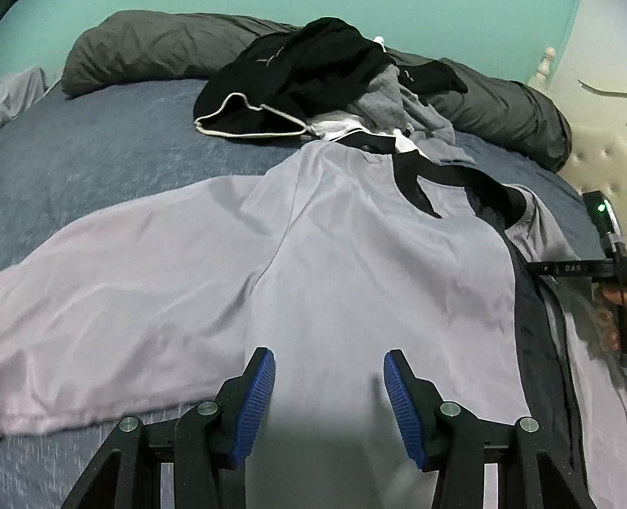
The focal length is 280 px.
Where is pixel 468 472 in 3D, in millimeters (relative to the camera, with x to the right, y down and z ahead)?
(36, 50, 43)

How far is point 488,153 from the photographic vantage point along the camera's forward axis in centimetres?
66.5

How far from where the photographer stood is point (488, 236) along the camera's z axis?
0.708 feet

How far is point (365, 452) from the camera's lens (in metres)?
0.11

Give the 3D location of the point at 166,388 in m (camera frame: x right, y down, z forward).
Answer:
(-0.076, 0.066, 0.117)

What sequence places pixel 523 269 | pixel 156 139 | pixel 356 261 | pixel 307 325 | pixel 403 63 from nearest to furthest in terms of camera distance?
pixel 307 325 → pixel 356 261 → pixel 523 269 → pixel 156 139 → pixel 403 63

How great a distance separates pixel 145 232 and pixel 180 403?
0.12 m

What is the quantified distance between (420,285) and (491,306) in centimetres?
7.4

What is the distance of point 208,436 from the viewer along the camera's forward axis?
62 millimetres

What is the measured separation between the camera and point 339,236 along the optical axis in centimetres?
20.1

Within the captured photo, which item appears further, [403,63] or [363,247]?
[403,63]

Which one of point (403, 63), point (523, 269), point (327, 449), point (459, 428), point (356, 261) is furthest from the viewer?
point (403, 63)

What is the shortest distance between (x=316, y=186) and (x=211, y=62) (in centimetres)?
57.5

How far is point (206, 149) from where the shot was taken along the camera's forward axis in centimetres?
32.1

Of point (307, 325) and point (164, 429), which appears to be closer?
point (164, 429)

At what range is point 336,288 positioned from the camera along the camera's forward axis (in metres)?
0.17

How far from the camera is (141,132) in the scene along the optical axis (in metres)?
0.34

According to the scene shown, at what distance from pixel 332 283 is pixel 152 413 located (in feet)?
0.44

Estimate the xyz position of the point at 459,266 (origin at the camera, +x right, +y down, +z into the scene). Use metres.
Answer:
(0.113, 0.007, 0.198)

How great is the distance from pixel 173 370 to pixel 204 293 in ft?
0.16

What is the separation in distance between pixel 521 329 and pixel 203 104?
523 millimetres

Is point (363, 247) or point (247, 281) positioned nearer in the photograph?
point (247, 281)

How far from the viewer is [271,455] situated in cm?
10.6
